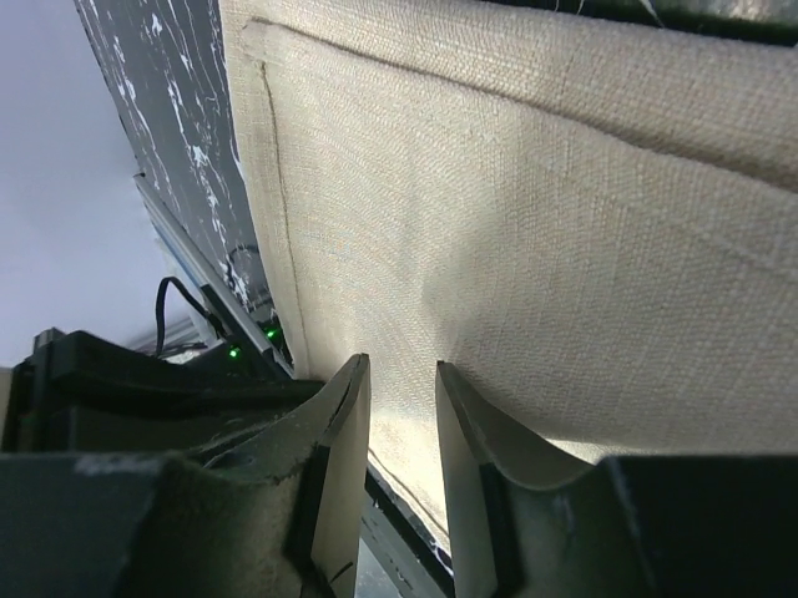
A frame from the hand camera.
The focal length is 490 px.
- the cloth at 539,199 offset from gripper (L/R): 1.2 in to the right
